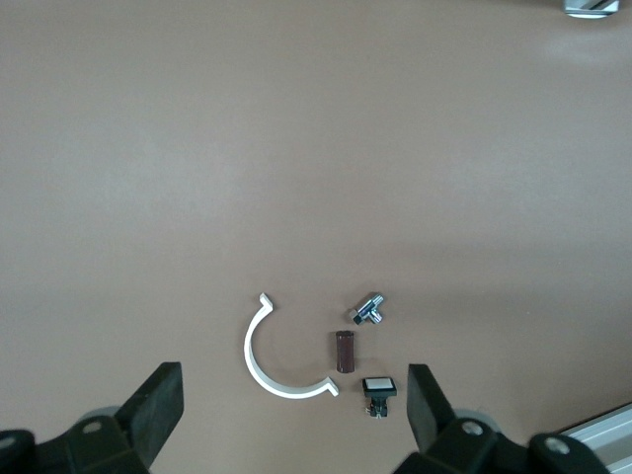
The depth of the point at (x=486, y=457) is 0.094 m.
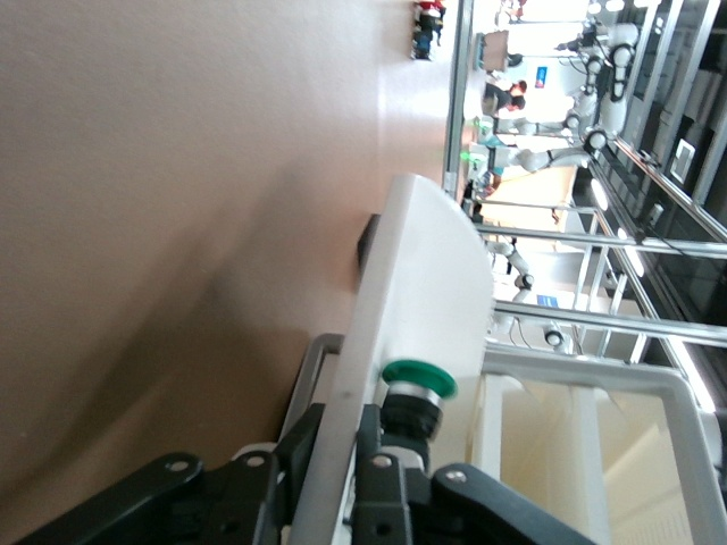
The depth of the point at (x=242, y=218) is 0.246 m.
